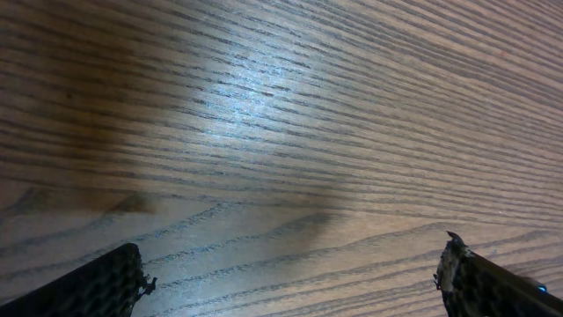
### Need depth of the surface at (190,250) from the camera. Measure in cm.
Roughly 12 cm

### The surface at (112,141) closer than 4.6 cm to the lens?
No

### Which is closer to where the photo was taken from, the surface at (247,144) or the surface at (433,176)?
The surface at (247,144)

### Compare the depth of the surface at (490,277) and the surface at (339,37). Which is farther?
The surface at (339,37)

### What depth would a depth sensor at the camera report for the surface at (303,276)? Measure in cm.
Roughly 15 cm

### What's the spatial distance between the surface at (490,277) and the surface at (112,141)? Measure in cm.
Roughly 12 cm

